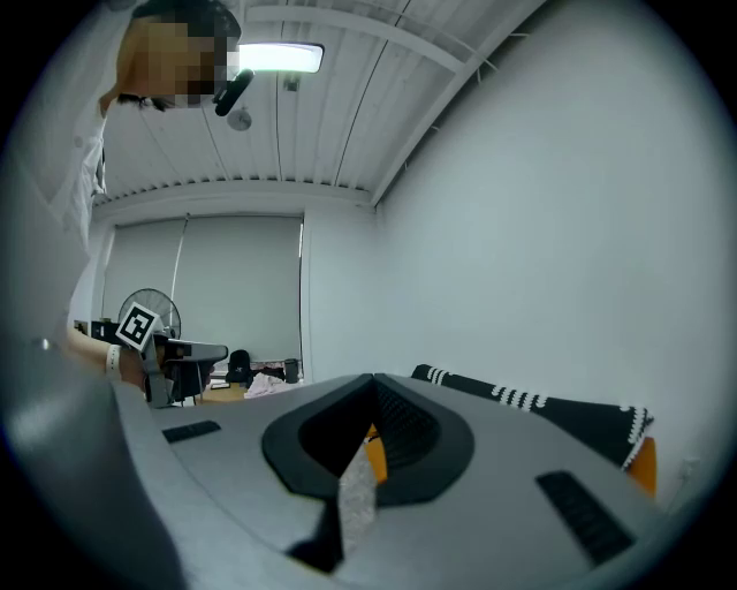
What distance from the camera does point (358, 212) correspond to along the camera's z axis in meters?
2.237

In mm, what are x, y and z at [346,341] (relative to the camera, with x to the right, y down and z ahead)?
(-320, 563, 1885)

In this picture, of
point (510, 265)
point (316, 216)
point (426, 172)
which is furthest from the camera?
point (316, 216)

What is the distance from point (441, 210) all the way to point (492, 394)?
129.0cm

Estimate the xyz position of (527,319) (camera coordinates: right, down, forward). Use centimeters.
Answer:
(74.0, 13.8, 67.4)

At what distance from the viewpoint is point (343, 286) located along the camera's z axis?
6.518 ft

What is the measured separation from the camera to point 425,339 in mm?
1426

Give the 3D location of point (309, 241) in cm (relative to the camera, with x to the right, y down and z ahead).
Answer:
(-77.8, -59.3, 195.0)

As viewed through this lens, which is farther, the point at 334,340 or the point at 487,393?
the point at 334,340

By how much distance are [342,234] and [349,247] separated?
0.621ft

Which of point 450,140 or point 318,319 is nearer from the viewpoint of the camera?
point 450,140

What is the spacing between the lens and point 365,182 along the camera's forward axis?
2.070 meters

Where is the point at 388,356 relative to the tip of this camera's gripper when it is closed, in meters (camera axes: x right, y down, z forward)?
(0.173, 0.722, 1.874)

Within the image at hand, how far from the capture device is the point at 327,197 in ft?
6.649

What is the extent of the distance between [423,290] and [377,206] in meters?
1.492

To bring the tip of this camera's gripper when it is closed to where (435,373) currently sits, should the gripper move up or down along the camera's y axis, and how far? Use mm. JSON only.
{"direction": "down", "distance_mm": 583}

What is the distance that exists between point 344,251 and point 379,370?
1.481 meters

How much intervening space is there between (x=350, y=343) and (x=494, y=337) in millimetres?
1448

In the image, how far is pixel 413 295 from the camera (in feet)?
5.240

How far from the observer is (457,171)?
1.038m

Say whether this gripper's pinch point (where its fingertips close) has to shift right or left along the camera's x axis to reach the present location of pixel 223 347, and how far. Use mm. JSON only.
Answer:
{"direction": "left", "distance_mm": 254}

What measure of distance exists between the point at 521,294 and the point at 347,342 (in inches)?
65.37

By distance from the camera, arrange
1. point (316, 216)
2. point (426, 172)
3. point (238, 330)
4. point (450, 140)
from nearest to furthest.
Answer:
1. point (450, 140)
2. point (426, 172)
3. point (238, 330)
4. point (316, 216)

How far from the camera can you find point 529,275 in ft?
2.203

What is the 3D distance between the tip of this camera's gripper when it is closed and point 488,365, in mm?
1083

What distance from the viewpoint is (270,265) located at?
1.893 metres
